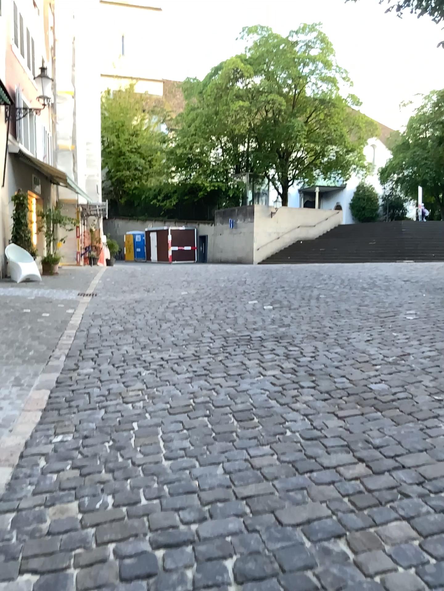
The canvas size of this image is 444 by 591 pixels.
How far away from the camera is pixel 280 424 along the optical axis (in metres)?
3.24

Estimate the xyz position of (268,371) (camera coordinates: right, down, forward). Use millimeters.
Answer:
(424, 744, 4434)

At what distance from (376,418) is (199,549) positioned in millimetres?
1724

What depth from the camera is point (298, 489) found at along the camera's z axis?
96.3 inches

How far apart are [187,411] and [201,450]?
648 mm

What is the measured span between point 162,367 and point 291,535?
2.74m

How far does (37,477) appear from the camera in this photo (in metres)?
2.61

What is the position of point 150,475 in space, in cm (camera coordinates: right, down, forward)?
(-38, 100, 263)

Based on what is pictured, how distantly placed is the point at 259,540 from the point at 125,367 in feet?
9.38

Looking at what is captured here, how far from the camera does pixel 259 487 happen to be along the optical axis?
2.47 meters

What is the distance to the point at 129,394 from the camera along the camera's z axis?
12.8ft

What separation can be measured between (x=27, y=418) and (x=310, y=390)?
2.11m

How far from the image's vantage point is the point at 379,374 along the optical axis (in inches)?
166

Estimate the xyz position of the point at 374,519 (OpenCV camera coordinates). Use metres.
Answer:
(0.68, 1.02, 2.19)

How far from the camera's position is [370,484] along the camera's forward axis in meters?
2.47

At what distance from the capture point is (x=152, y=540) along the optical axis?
208cm

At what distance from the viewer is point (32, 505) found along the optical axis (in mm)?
2338
